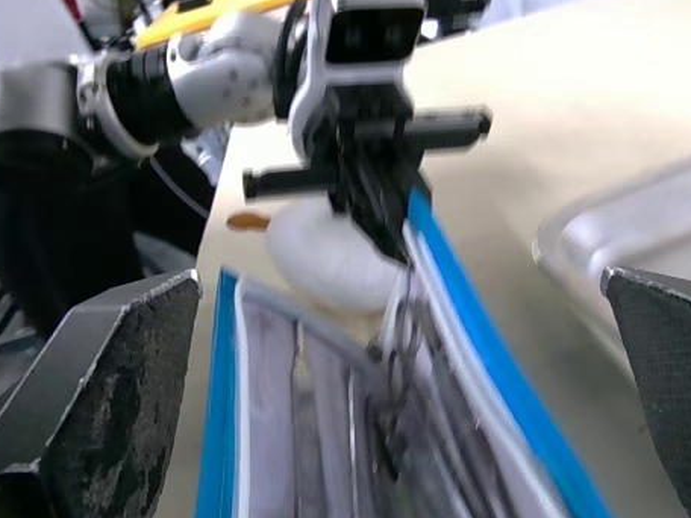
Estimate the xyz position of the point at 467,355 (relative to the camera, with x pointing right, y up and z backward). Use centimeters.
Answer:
(3.0, -2.4, -14.9)

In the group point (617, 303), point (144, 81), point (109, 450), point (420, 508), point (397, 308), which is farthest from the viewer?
point (144, 81)

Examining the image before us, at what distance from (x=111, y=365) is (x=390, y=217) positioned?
171 mm

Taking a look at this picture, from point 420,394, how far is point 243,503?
0.08m

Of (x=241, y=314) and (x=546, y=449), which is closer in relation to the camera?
(x=546, y=449)

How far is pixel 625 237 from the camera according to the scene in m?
0.29

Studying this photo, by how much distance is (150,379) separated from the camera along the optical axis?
0.08 m

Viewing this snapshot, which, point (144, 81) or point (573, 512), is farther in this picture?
point (144, 81)

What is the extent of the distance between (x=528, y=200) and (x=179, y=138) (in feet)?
0.74

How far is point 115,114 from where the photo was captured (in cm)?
35.8

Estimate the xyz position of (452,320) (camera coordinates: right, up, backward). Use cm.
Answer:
(2.9, -1.7, -16.3)

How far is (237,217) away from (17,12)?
0.51 m

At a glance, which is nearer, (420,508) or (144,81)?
(420,508)

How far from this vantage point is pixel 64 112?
0.35 metres

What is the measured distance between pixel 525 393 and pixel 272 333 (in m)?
0.10

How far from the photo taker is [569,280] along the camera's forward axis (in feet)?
0.85

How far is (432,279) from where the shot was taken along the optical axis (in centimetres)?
18.5

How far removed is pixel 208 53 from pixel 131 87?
0.05 m

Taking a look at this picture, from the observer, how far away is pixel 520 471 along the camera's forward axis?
11.7 centimetres

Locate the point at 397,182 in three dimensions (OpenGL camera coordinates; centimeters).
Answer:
(2.1, 3.2, -24.4)

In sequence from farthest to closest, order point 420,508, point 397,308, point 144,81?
point 144,81 → point 397,308 → point 420,508

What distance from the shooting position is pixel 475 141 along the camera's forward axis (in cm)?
28.5

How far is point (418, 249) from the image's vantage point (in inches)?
8.07
